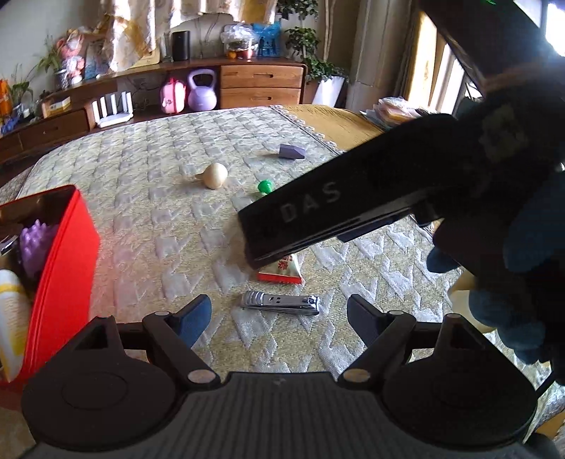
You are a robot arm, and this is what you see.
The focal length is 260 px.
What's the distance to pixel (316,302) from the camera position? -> ~0.187 meters.
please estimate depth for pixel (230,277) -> ~0.205 meters.
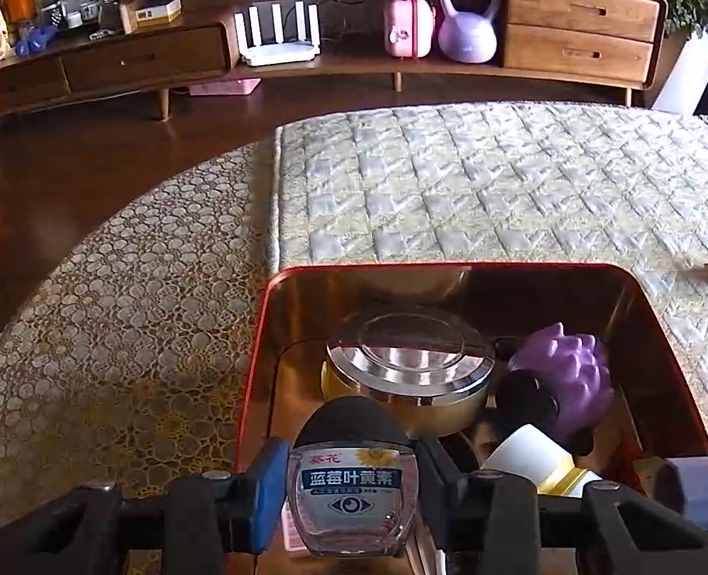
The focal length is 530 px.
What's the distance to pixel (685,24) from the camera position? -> ~1.277 meters.
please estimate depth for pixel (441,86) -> ~1.681 meters.
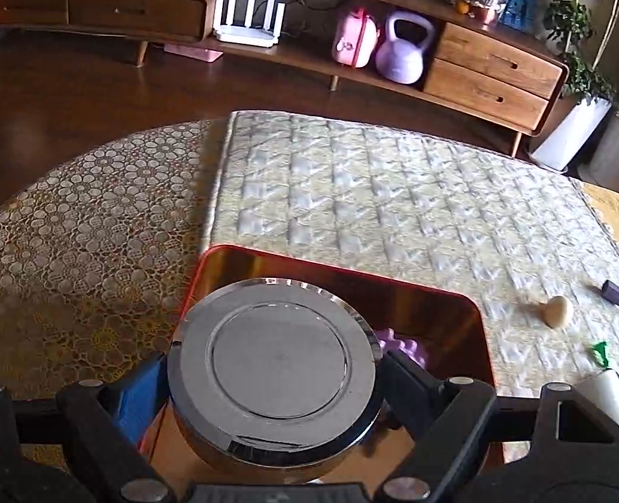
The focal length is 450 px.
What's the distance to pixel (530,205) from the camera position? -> ~0.518 meters.
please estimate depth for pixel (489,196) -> ~0.506 meters.
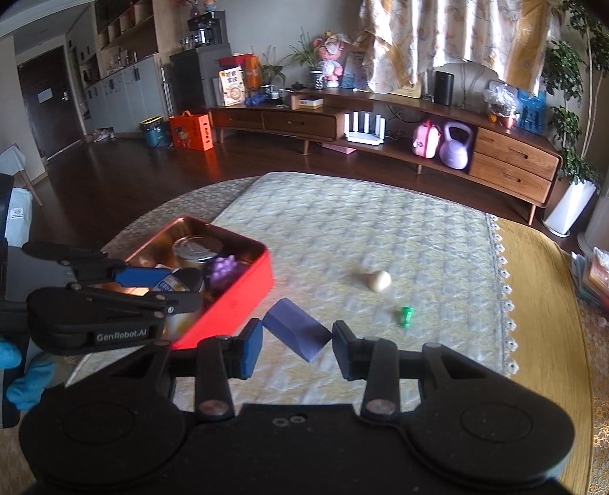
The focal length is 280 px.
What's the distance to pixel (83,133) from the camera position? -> ~3.665 meters.
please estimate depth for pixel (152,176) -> ~1.953 meters.
